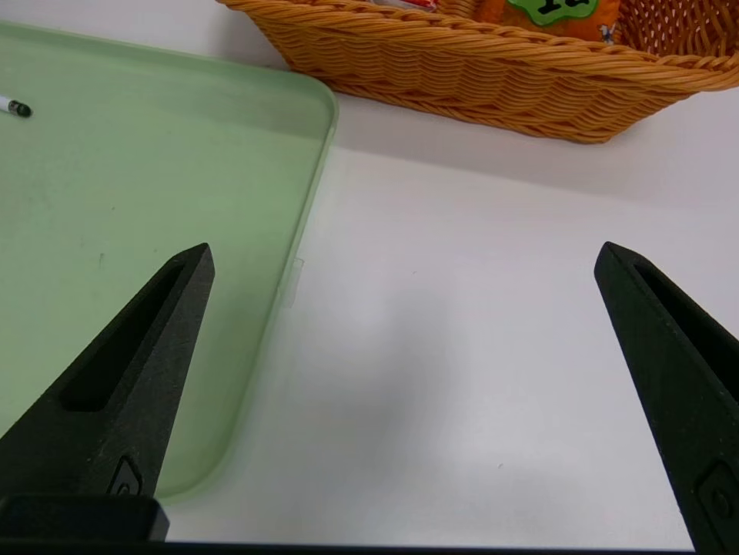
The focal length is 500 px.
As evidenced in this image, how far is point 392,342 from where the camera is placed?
26.5cm

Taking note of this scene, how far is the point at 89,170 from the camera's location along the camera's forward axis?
304mm

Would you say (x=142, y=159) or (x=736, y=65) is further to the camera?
(x=142, y=159)

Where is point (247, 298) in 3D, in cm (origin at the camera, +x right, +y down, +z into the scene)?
(-6.7, 1.2, 27.1)

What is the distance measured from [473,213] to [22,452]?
270mm

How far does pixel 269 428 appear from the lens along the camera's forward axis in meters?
0.242

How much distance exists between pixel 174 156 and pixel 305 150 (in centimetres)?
8.2

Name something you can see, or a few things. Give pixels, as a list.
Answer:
- orange snack bag (556, 11)

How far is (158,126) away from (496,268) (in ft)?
0.762

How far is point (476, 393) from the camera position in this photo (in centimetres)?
25.5

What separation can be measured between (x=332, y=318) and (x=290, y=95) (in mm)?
162

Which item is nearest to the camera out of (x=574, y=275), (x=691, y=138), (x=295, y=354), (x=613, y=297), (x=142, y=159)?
(x=613, y=297)

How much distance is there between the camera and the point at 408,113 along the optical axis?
1.110ft

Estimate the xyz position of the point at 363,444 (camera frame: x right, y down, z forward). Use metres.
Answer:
(-0.003, 0.081, 0.241)

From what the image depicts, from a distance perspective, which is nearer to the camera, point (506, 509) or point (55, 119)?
point (506, 509)

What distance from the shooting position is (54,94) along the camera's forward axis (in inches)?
12.98

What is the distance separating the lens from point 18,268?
27.2 centimetres

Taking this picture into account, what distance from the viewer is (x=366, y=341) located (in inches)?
10.42
